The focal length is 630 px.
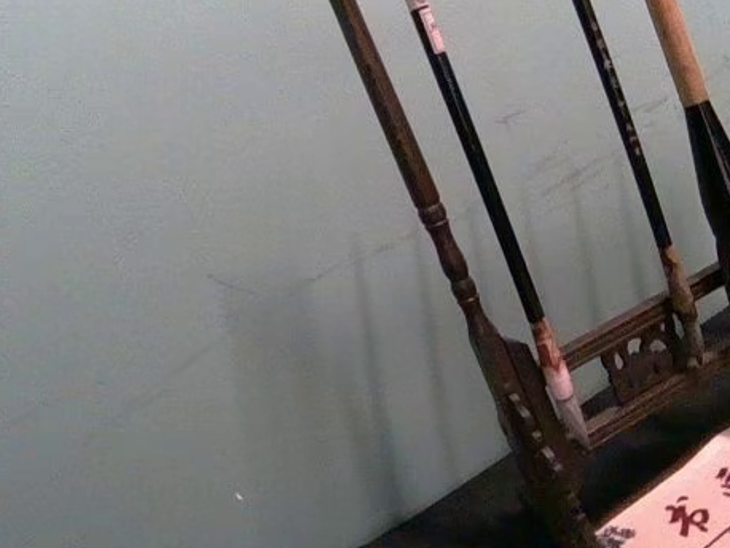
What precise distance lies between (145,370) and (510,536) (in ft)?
0.739

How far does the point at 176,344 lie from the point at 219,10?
19.6 centimetres

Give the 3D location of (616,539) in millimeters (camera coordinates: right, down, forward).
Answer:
(118, 125, 291)

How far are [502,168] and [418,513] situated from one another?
0.235 metres

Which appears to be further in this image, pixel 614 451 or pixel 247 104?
pixel 247 104

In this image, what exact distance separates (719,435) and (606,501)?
0.071 meters

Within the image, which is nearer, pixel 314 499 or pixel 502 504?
pixel 502 504

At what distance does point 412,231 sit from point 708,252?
23.2 centimetres

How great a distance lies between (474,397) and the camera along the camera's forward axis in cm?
42.0

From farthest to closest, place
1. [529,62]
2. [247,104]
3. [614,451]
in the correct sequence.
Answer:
[529,62], [247,104], [614,451]

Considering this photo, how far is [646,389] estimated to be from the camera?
12.05 inches

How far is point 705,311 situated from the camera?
0.372 m

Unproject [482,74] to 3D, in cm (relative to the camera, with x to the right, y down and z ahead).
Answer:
(7.7, -13.2, 40.2)

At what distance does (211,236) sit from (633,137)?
0.241m

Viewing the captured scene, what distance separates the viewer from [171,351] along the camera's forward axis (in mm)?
381

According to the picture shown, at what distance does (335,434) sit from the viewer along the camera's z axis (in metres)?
0.406

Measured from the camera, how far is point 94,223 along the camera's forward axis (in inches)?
14.28

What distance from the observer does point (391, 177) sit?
0.398 metres

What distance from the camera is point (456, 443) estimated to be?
0.419 m

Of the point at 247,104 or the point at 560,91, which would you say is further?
the point at 560,91

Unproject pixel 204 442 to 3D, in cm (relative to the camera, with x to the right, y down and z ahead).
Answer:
(-9.5, 10.1, 39.1)

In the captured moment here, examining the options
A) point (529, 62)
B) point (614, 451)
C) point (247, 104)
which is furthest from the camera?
point (529, 62)

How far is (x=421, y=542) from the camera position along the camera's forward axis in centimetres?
36.3
